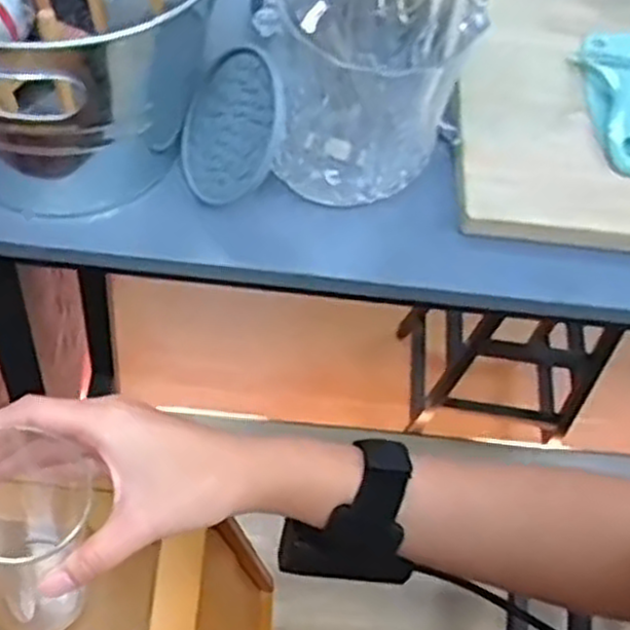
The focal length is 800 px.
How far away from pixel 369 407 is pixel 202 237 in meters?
1.205

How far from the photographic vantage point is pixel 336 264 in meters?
0.556

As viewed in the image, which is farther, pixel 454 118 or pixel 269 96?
pixel 454 118

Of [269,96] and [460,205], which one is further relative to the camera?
[460,205]

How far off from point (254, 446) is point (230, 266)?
20.8 centimetres

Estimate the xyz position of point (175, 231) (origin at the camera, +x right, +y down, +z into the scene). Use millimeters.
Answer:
(-100, -56, 570)

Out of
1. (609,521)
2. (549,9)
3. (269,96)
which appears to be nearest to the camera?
(609,521)

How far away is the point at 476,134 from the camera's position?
613 mm

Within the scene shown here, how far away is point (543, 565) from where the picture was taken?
0.380 m

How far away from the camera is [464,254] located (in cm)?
57.4

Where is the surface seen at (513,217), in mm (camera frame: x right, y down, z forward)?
(128, -60, 576)

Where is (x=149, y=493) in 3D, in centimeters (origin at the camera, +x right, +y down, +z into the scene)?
(-7.5, 8.0, 34.7)

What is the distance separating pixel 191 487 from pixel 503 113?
39.4 centimetres

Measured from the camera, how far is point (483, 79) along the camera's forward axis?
0.643 meters

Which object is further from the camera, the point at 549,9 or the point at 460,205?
the point at 549,9

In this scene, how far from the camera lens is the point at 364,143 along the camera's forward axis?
22.29 inches

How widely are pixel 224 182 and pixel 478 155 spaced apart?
7.13 inches

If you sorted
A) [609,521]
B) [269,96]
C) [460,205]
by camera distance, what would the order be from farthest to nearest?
[460,205], [269,96], [609,521]

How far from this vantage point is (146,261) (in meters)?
0.558

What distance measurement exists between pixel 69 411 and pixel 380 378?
1.370 m

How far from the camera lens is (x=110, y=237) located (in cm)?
55.9

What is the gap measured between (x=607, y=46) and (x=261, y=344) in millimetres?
1115

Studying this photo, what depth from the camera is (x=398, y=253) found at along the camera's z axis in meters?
0.569
